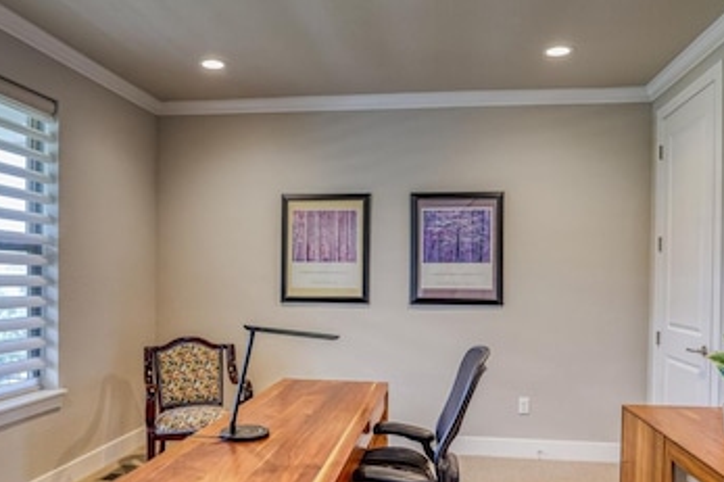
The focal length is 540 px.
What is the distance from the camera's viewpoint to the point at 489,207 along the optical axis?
3831 millimetres

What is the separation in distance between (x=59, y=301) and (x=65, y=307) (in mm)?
68

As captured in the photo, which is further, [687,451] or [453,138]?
[453,138]

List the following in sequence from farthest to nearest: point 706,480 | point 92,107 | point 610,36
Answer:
point 92,107 → point 610,36 → point 706,480

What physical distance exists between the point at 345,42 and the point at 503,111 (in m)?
1.34

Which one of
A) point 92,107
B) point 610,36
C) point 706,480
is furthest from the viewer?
point 92,107

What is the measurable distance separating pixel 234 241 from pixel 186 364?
101 centimetres

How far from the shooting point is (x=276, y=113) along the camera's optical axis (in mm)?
4145

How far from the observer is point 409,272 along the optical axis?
12.8ft

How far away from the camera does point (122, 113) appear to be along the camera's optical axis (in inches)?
151

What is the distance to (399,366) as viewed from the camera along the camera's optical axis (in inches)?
151

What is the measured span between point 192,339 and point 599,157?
3066 mm

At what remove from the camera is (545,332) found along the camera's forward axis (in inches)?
146

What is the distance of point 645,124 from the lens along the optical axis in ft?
12.2

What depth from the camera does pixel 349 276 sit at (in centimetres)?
397

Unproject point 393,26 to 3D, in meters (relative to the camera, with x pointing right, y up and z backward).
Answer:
(0.17, 1.09, -2.91)

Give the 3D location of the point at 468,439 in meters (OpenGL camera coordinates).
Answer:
(0.77, -1.43, -3.72)

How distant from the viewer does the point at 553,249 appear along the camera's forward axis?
12.4 feet

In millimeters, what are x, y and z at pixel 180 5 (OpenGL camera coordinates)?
(-866, 1111, -2736)

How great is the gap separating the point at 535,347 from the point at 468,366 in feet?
5.98

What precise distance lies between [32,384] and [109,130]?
1.69 meters

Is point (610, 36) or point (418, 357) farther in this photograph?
point (418, 357)

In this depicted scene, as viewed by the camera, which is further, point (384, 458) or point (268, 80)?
point (268, 80)
